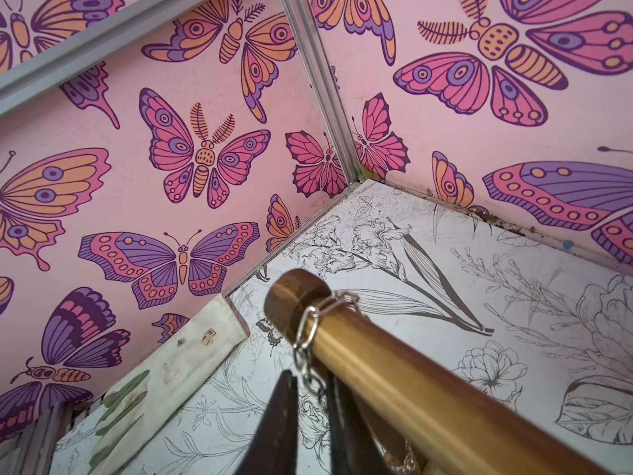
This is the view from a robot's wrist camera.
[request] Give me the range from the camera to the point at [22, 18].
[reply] Roughly 30.6 cm
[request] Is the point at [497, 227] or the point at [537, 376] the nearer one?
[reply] The point at [537, 376]
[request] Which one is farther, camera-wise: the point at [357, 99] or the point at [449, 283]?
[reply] The point at [357, 99]
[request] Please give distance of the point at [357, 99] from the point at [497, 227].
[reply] Roughly 30.8 cm
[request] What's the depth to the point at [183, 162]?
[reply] Roughly 45.0 cm
